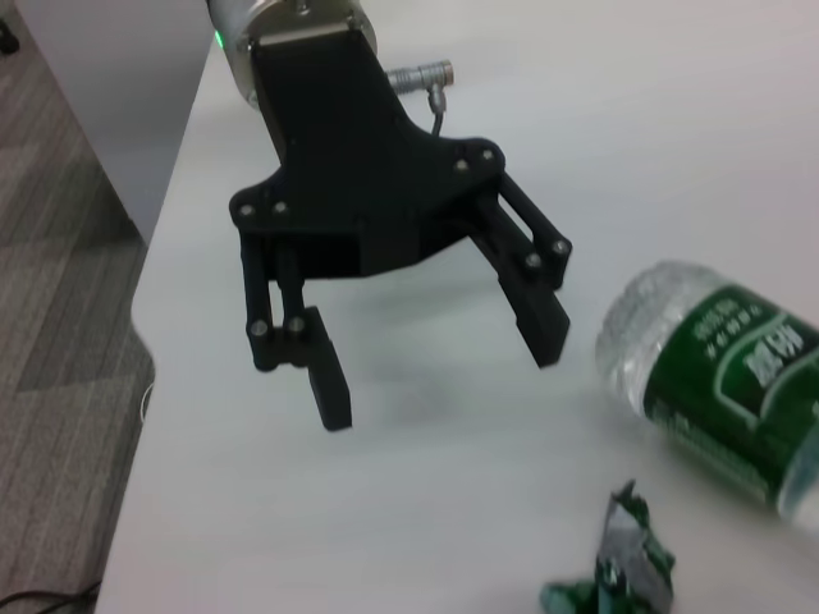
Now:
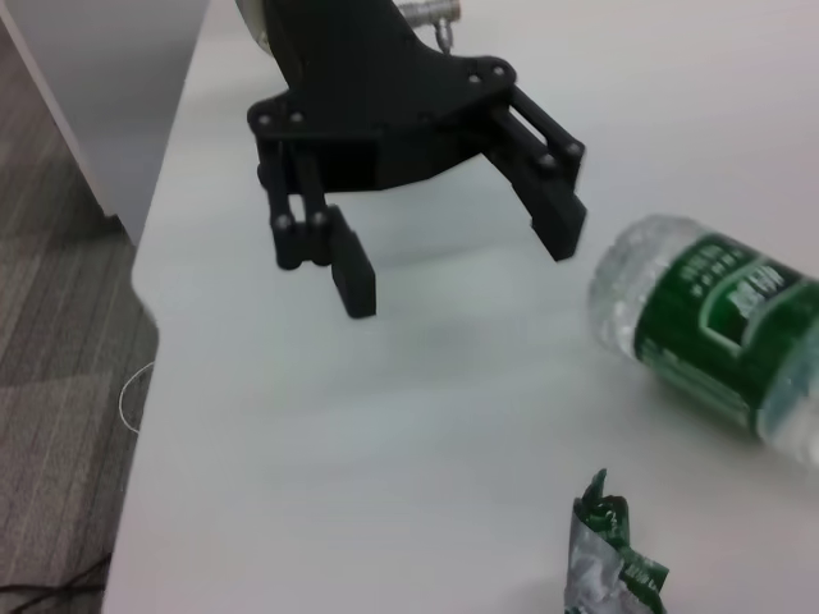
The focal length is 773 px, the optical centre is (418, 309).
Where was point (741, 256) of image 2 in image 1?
[759, 313]
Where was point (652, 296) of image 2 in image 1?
[663, 352]
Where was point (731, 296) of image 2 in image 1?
[747, 359]
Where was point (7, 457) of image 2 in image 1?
[29, 460]
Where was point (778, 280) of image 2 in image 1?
[798, 343]
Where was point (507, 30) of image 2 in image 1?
[523, 45]
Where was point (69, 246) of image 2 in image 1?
[94, 248]
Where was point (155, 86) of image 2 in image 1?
[169, 98]
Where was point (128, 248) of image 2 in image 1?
hidden
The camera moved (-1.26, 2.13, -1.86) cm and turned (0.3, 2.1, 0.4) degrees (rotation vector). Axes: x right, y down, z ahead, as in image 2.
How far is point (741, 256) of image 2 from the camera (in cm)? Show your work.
In image 1: (759, 313)
Lens distortion: small
Corrected for the turn = (759, 313) rotated by (-0.3, -2.1, -0.4) degrees = (726, 315)
Parallax in y = 315 - 256 = 59 px
Pixels from centre = 315 - 309 = 6 px
Depth = (focal length × move down - pixels from centre × move ahead) / parallax = (773 × 2.13 - 6 × (-1.86)) / 59 = (1646.49 - (-11.16)) / 59 = 1657.65 / 59 = 28.1 cm
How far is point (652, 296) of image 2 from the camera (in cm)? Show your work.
In image 1: (663, 352)
Lens distortion: small
Corrected for the turn = (663, 352) rotated by (-0.3, -2.1, -0.4) degrees = (633, 354)
Parallax in y = 354 - 296 = 58 px
Pixels from centre = 354 - 309 = 45 px
Depth = (focal length × move down - pixels from centre × move ahead) / parallax = (773 × 2.13 - 45 × (-1.86)) / 58 = (1646.49 - (-83.7)) / 58 = 1730.19 / 58 = 29.8 cm
